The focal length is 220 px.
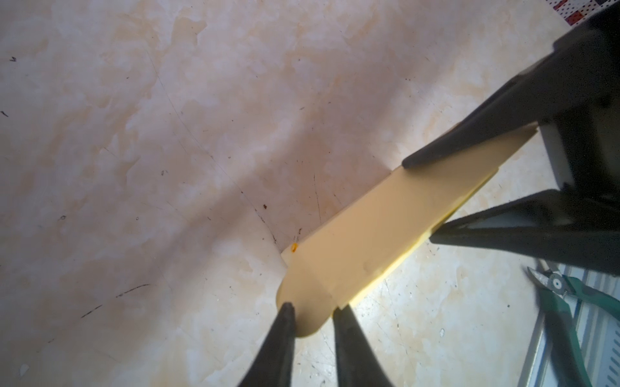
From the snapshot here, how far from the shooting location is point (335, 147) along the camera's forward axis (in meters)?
0.24

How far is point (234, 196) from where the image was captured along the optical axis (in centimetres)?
20.8

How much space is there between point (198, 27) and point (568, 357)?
0.53m

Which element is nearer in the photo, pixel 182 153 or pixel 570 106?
pixel 570 106

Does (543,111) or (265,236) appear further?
(265,236)

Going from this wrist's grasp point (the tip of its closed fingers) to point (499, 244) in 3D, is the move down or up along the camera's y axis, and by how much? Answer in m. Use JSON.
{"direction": "up", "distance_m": 0.026}

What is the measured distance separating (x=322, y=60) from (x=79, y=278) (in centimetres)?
29.9

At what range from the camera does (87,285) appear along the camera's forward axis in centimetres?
17.0

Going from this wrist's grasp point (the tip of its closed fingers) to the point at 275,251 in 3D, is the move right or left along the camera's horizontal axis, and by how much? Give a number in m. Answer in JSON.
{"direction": "left", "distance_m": 0.037}

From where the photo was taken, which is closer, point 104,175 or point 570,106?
point 570,106

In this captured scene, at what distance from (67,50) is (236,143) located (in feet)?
0.55

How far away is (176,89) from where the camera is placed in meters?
0.21

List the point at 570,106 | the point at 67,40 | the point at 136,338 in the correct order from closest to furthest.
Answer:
the point at 570,106 < the point at 136,338 < the point at 67,40

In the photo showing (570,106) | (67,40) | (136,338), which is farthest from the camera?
(67,40)

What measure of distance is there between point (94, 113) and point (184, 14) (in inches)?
5.17

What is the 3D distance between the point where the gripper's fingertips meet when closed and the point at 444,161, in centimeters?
10.4

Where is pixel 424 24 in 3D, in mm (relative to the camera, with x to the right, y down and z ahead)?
(157, -225, 314)

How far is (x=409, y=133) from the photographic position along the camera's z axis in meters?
0.27

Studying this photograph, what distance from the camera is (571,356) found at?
0.24 m

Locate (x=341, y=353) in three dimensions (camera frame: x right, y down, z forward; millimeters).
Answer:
(9, 52, 74)

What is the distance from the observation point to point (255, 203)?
0.21 m

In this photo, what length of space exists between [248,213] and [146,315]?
4.27 inches

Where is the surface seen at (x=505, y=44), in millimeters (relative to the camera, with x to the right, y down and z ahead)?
(305, -219, 349)

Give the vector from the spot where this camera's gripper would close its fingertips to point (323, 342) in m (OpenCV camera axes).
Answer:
(0.008, 0.080, 0.107)

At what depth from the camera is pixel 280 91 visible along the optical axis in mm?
241

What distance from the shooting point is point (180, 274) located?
18.6cm

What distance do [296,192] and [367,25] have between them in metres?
0.23
